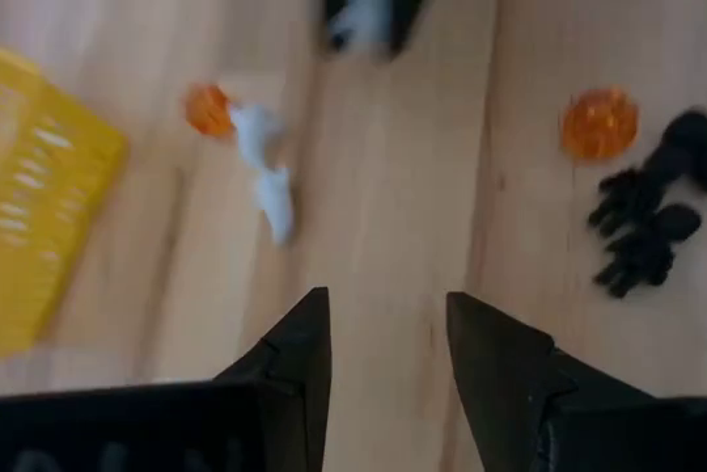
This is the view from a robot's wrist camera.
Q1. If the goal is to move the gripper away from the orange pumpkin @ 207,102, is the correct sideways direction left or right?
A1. right

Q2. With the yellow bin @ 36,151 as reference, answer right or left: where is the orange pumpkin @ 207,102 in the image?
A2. right

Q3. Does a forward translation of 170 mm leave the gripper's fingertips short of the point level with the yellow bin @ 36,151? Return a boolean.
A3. false

